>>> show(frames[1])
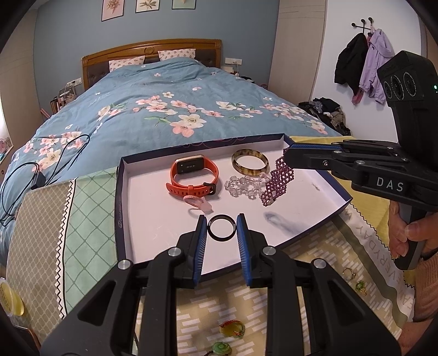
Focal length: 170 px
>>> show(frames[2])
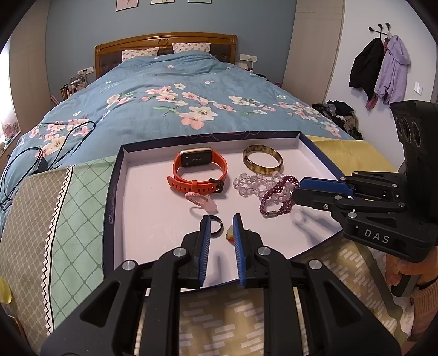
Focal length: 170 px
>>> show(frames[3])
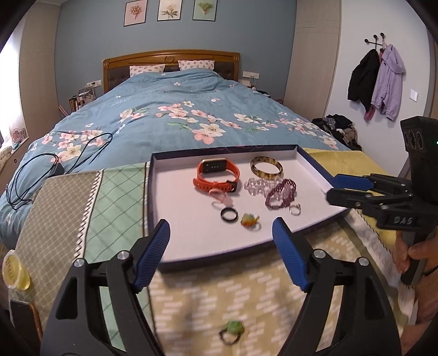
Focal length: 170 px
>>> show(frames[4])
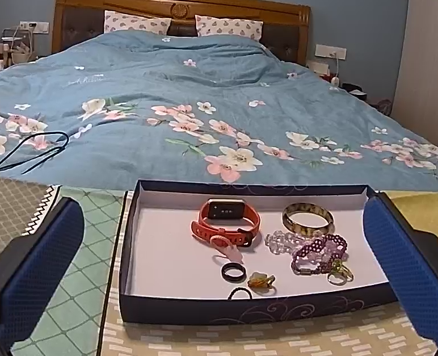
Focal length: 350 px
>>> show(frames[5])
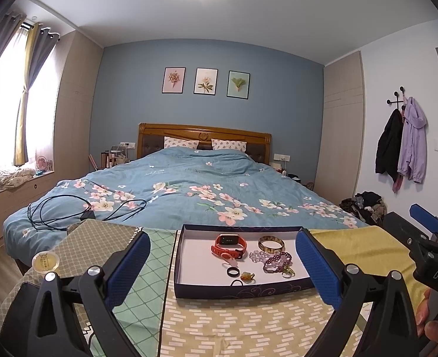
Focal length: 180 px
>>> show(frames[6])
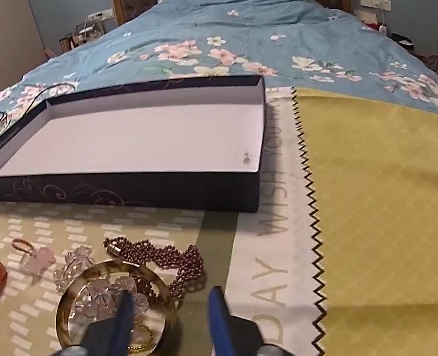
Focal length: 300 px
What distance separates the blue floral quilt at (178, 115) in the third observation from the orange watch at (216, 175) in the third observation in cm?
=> 44.4 centimetres
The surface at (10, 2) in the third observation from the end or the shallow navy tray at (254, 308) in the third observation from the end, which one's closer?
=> The shallow navy tray at (254, 308) in the third observation from the end
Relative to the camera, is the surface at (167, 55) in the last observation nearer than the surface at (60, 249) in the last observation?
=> No
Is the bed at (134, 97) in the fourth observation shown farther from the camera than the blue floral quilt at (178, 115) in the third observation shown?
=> Yes
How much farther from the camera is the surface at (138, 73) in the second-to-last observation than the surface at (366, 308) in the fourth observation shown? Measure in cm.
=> 186.3 centimetres
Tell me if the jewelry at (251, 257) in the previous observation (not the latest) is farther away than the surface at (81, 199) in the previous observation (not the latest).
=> No
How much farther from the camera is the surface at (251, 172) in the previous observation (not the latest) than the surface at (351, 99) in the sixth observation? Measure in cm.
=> 152.3 centimetres
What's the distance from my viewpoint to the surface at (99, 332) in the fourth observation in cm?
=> 23.5 centimetres
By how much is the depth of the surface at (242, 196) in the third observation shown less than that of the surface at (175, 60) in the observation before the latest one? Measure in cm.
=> 190.1 centimetres
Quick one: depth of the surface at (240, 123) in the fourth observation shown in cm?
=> 101.6 centimetres
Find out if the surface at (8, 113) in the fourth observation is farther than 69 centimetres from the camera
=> Yes
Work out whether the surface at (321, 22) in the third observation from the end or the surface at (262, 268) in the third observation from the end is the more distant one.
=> The surface at (321, 22) in the third observation from the end
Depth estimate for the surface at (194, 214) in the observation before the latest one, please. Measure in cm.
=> 62.5 centimetres
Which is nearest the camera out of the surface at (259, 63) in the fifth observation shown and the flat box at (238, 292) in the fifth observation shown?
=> The flat box at (238, 292) in the fifth observation shown
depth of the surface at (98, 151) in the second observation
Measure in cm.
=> 32.0 centimetres
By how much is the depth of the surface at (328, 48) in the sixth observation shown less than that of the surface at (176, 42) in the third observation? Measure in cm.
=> 65.4 centimetres
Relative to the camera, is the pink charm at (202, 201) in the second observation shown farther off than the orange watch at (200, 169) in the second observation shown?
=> No
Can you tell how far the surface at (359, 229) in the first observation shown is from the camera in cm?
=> 18.5 centimetres
